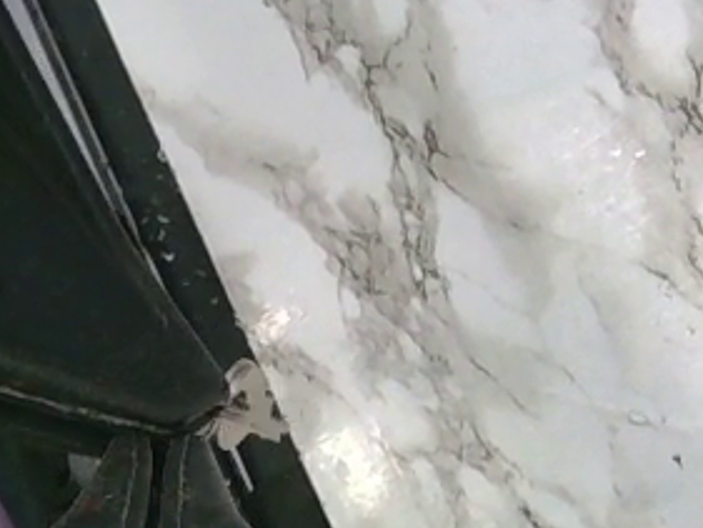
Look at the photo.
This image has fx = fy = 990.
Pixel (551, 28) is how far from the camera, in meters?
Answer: 0.393 meters
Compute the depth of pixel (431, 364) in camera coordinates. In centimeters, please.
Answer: 37.2 centimeters
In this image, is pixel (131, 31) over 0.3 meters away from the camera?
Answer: yes
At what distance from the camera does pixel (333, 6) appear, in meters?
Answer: 0.426 meters
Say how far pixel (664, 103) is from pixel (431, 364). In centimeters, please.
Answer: 12.4 centimeters
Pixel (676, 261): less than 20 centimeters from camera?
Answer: no
